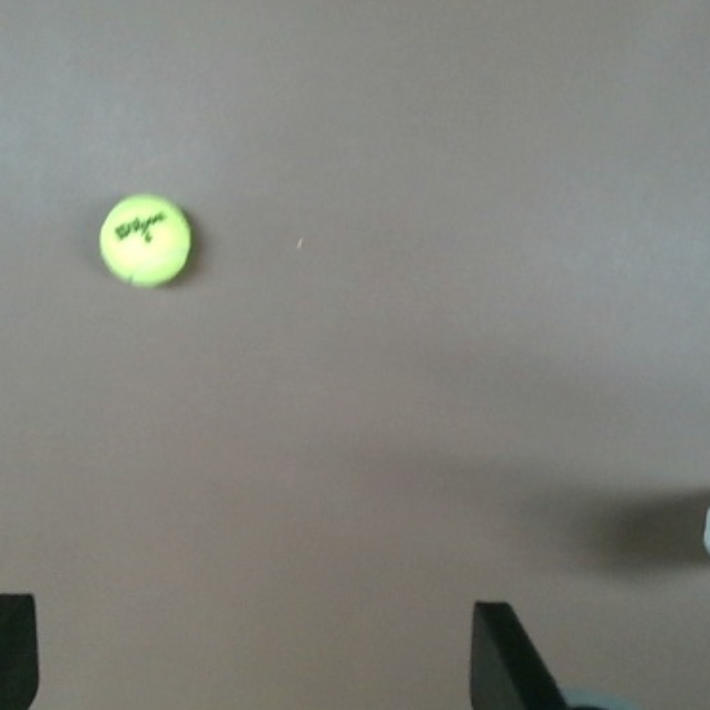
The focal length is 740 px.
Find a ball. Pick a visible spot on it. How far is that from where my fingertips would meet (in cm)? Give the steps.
Where the fingertips would meet: pixel (255, 642), depth ≈ 16.4 cm
Ball: pixel (146, 231), depth ≈ 55.7 cm
Forward = object depth - fingertip depth = 55.7 - 16.4 = 39.3 cm
Right of the fingertips ≈ -10.7 cm
Down from the fingertips ≈ -16.1 cm
Distance = √(forward² + right² + down²) = √(39.3² + (-10.7)² + (-16.1)²) = 43.8 cm
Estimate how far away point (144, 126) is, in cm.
60.1
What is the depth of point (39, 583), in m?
0.661
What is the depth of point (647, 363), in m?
0.638
